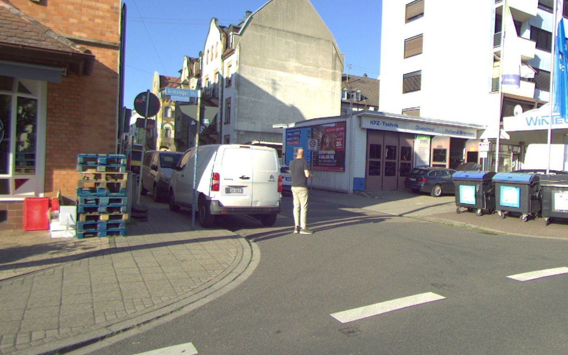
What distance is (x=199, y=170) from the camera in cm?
984

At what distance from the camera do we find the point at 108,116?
28.8ft

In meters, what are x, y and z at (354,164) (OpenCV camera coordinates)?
(3.75, -0.67, 21.07)

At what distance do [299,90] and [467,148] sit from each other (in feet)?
67.2

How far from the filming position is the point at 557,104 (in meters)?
12.4

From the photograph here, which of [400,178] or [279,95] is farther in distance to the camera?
[279,95]

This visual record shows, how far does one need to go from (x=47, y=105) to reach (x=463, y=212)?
12.1 m

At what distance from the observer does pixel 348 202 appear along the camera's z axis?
55.8 feet

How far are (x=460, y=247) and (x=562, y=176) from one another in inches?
238

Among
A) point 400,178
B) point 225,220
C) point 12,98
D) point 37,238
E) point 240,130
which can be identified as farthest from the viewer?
point 240,130

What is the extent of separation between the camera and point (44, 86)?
27.0 feet

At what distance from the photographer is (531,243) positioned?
26.4ft

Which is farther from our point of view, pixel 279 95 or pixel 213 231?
pixel 279 95

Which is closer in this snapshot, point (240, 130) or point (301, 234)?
point (301, 234)

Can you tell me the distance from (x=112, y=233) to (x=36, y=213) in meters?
1.71

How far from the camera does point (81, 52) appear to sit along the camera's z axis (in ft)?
22.8

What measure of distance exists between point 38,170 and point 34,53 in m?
2.44

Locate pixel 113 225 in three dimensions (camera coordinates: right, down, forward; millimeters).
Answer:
(-3143, 847, 7723)

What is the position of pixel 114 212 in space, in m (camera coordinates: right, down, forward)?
(-3.29, 0.66, 8.11)

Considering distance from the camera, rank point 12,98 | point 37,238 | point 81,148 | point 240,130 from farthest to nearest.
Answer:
point 240,130
point 81,148
point 12,98
point 37,238

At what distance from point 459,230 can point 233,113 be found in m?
30.9

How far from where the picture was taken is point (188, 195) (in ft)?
34.5

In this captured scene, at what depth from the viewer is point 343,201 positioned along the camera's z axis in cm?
1682
